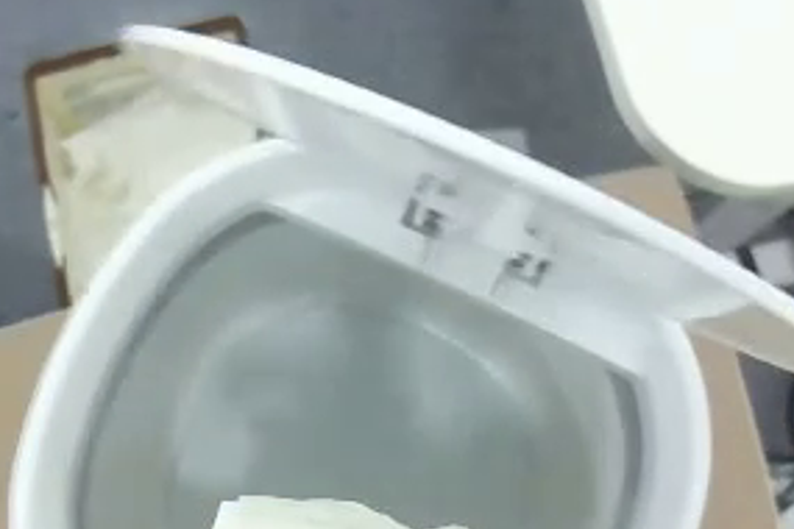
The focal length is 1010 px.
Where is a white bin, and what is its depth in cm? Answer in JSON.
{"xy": [257, 335], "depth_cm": 22.9}
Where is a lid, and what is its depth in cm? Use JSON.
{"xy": [536, 274], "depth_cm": 19.7}
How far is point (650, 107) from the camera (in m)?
0.34
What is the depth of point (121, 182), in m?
1.07
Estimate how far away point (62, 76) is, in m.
1.05
